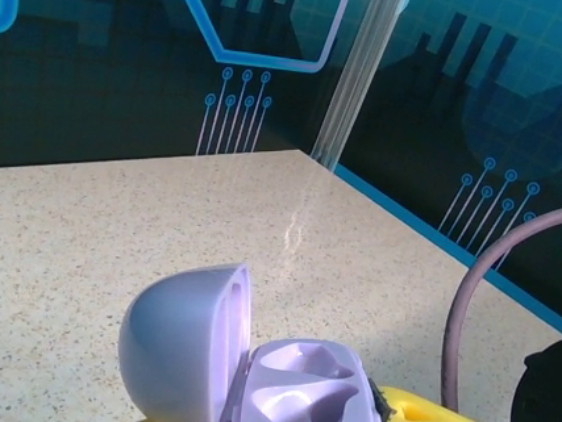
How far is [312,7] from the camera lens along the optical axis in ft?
2.49

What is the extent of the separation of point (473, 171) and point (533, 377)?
633 mm

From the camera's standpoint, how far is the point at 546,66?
0.69m

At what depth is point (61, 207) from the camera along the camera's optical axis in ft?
1.78

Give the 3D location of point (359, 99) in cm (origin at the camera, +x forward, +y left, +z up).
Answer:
(89.3, -13.7, 19.3)

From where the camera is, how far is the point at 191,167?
2.366 feet

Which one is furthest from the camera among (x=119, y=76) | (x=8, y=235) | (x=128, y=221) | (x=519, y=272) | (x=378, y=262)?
(x=519, y=272)

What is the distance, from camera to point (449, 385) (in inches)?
8.52

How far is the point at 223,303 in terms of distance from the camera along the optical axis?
0.07 meters

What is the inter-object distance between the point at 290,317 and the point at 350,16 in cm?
53.4

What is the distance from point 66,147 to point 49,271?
213mm

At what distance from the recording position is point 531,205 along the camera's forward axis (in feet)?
2.37

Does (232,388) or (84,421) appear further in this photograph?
(84,421)

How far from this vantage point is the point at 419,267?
0.68 meters

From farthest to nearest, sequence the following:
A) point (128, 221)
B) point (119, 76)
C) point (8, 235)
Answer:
point (119, 76) > point (128, 221) > point (8, 235)

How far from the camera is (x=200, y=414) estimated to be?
0.201 ft

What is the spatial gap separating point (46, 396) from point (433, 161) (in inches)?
25.99

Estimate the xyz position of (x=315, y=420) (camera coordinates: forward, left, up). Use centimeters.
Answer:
(7.2, -0.5, -3.0)

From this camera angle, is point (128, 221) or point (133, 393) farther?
point (128, 221)

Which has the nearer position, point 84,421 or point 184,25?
point 84,421

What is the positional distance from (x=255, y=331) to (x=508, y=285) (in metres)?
0.46

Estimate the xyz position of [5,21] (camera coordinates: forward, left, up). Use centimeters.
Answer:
(50.4, 26.3, 18.1)

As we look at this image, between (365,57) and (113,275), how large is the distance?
0.58 m
